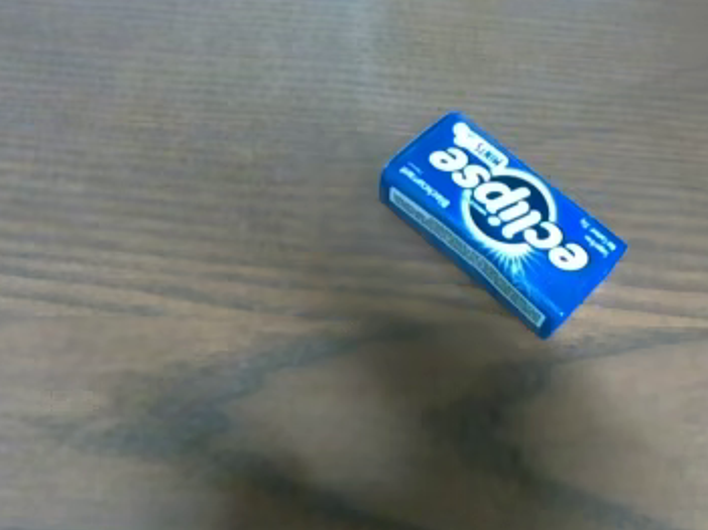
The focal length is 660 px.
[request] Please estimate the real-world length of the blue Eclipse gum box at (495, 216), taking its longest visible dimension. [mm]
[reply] Maybe 76 millimeters.
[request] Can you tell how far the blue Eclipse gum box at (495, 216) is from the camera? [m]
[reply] Roughly 0.209 meters.
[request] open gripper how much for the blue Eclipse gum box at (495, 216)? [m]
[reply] Approximately 0.039 meters.
